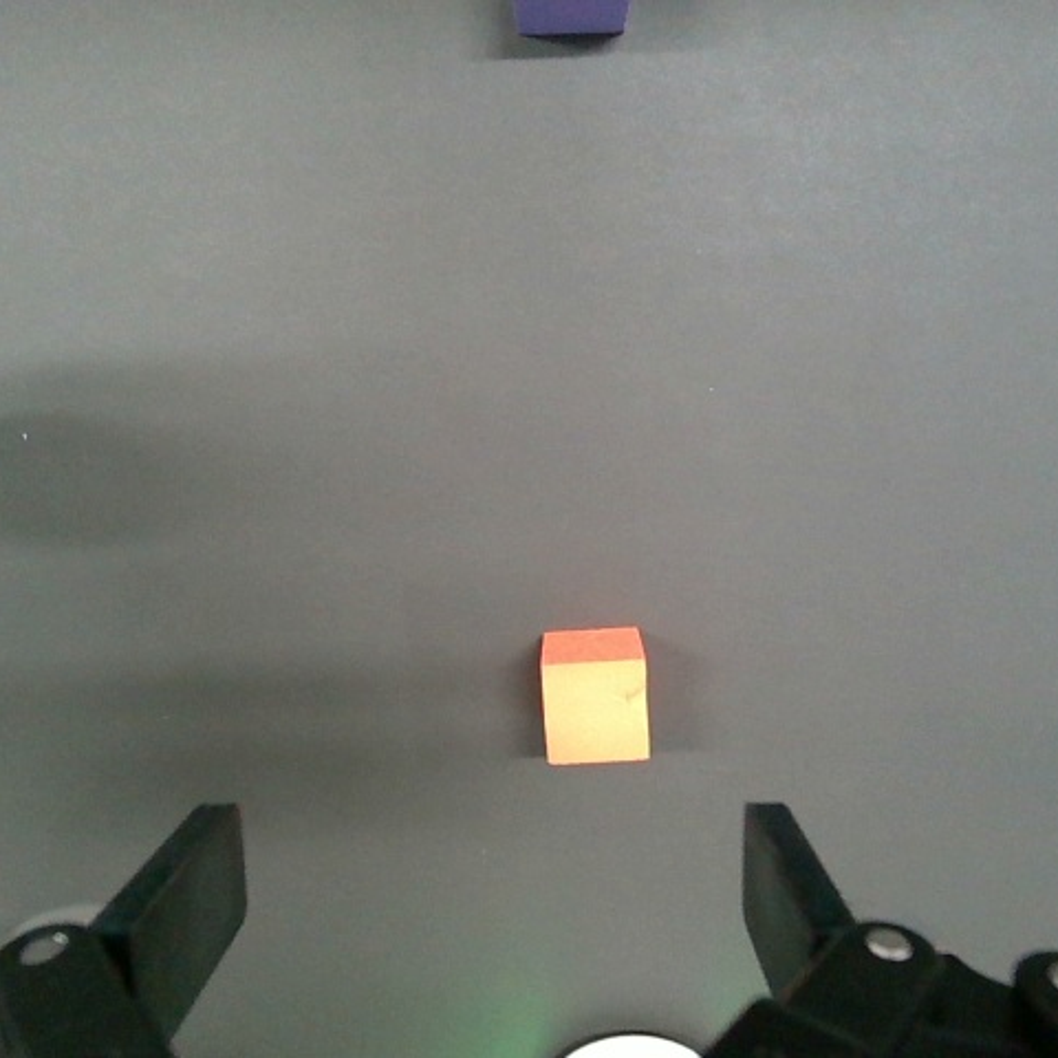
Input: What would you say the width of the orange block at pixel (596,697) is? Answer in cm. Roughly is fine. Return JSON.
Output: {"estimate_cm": 6}
